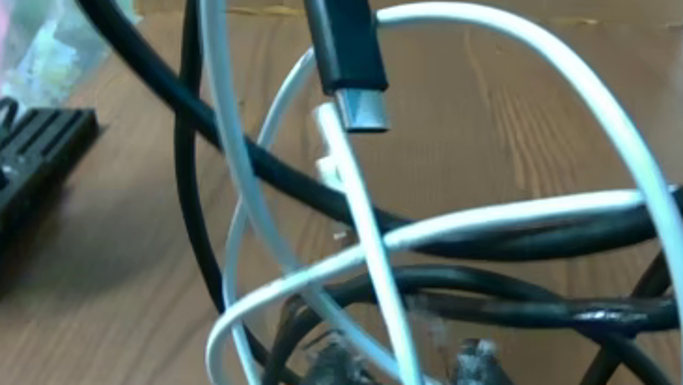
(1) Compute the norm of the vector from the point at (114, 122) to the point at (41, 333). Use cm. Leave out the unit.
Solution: 27.8
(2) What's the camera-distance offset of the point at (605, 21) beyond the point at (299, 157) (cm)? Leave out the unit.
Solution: 32.0
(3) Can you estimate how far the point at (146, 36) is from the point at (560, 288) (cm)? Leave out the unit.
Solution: 64.2
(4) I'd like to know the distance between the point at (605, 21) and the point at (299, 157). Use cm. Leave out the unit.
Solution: 58.0
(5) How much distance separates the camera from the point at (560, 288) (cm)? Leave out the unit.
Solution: 39.9
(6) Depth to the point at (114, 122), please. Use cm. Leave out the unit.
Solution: 60.8
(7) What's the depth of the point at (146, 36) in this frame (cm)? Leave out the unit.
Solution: 81.8
